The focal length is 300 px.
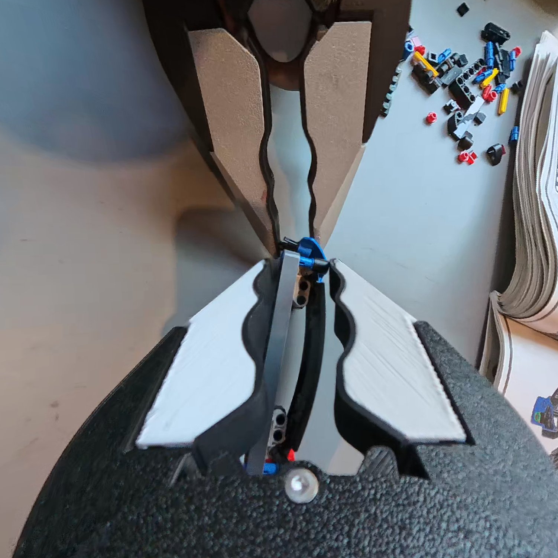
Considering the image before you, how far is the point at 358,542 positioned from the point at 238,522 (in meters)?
0.02

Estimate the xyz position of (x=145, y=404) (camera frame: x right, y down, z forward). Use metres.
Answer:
(-0.031, 0.029, 0.071)

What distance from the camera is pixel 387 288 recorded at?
0.651 ft

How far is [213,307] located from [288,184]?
0.12m

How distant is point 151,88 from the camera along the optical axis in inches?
7.24

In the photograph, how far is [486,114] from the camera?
0.792 feet

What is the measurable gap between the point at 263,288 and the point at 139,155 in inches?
4.56

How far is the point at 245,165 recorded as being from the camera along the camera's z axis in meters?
0.14

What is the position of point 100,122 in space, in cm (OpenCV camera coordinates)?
(-9.5, -8.4, 17.5)

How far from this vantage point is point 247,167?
0.457ft

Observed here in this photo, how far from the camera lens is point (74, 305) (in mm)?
159

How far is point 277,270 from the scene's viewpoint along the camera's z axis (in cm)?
14.5

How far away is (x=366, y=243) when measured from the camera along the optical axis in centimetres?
20.0

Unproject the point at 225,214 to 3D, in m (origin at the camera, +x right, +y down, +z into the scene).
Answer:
(-0.030, -0.038, 0.182)

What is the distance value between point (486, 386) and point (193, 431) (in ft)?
0.23

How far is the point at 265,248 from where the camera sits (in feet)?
0.60
